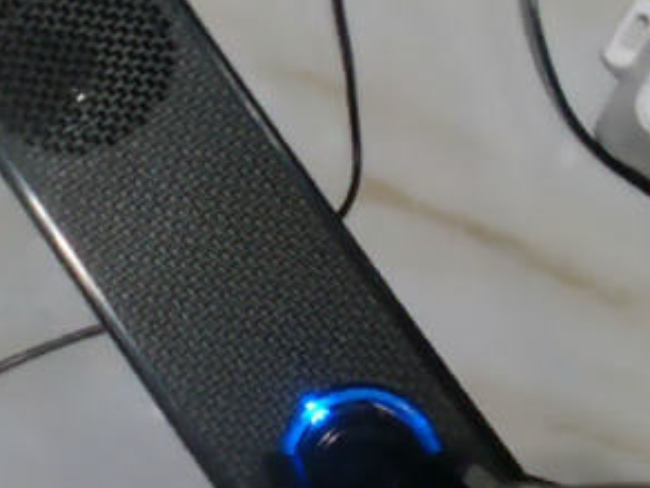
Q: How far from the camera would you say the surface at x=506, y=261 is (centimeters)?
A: The surface at x=506, y=261 sits about 29.4 cm away.
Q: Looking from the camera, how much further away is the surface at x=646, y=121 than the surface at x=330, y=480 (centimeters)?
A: Something like 5.7 cm.
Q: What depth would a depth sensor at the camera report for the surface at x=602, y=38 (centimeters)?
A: 30.5 cm or so.
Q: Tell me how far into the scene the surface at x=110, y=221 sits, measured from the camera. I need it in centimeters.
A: The surface at x=110, y=221 sits about 23.6 cm away.
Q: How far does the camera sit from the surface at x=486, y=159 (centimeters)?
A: The surface at x=486, y=159 sits about 29.7 cm away.
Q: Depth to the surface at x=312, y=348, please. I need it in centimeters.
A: That's 23.6 cm.
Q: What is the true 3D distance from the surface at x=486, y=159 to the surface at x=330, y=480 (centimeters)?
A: The distance is about 12.0 cm.
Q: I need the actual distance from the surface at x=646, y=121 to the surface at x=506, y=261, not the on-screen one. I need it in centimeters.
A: Best guess: 5.3 cm.
